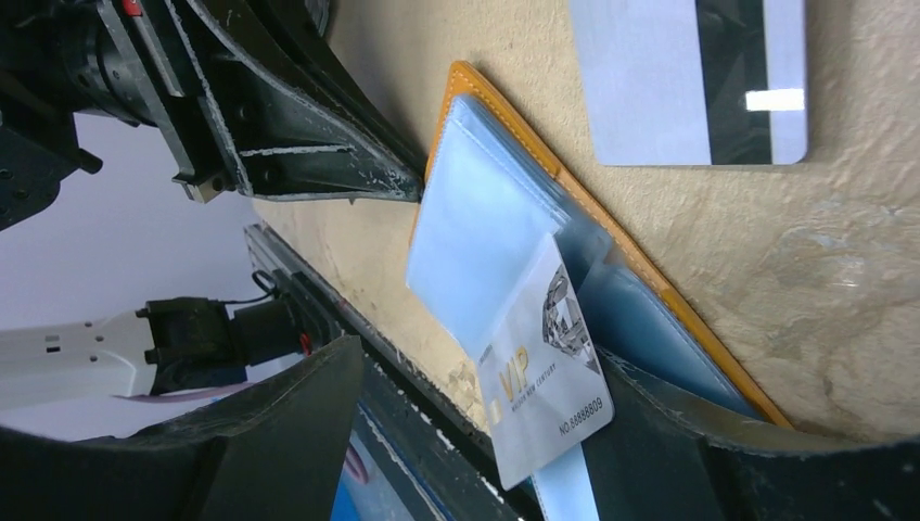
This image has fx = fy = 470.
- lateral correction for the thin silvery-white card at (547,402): right
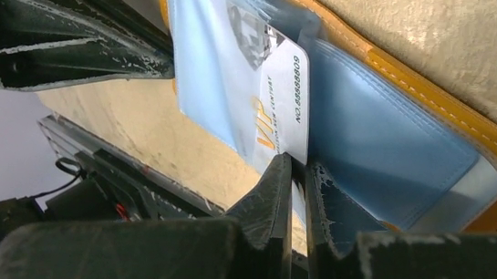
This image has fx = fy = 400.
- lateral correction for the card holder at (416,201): right
